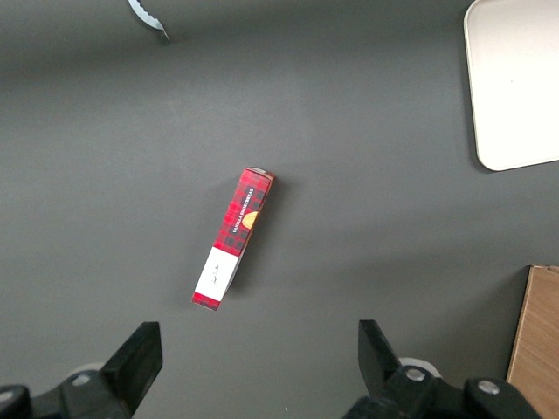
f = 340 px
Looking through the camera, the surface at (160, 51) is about 52 cm away.
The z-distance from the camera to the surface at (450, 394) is 10 cm.
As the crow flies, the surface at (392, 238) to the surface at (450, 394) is 48 cm.
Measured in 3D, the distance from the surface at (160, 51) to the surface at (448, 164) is 48 cm.
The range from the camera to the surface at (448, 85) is 52 cm.
